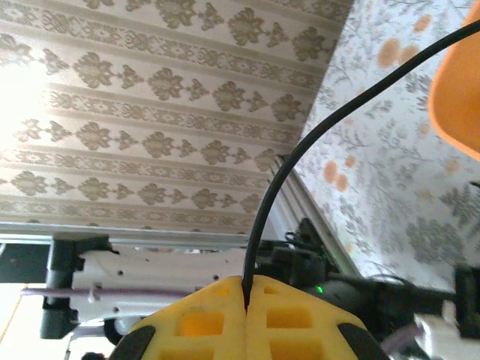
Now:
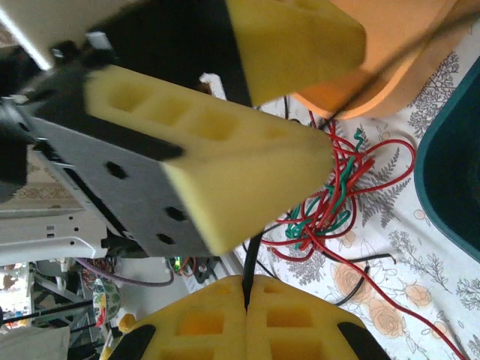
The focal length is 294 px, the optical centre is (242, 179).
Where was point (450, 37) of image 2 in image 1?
out of view
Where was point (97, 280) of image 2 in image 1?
hidden
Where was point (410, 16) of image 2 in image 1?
out of view
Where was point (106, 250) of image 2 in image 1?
hidden
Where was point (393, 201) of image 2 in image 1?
out of view
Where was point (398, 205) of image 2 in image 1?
out of view
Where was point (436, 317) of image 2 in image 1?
out of view
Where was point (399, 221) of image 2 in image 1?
out of view
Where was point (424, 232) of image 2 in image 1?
out of view
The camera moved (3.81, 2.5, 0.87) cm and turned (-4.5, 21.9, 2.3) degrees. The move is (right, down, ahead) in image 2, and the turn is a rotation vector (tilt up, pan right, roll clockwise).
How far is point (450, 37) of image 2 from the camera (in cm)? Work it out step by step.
Match in image 1: out of view, so can't triangulate
Depth ≈ 21.6 cm
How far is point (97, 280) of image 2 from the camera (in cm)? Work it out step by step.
Match in image 1: hidden, so can't triangulate
Depth ≈ 77.2 cm
